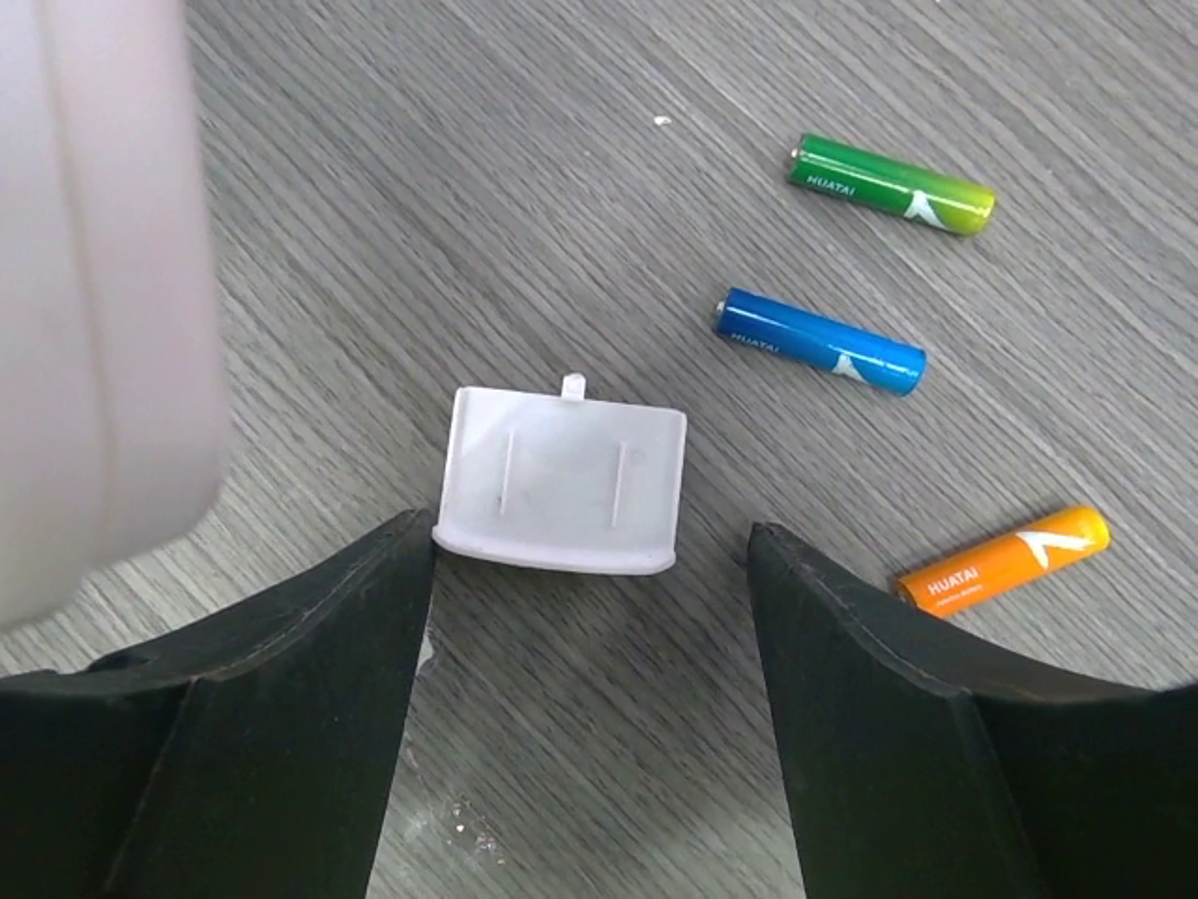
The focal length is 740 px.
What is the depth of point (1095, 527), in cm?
14.4
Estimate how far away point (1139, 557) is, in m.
0.153
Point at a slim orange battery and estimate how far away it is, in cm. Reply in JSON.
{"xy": [1071, 534], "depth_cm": 14.4}
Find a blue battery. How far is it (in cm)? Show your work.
Pixel: (751, 319)
Edge pixels: (717, 308), (922, 376)
Apparent size = √((922 − 717)² + (376 − 308)²) = 216 px
Physical size ≈ 4.3 cm
Distance = focal length × physical size ÷ apparent size = 740 × 4.3 ÷ 216 = 14.7 cm
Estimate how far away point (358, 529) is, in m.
0.152
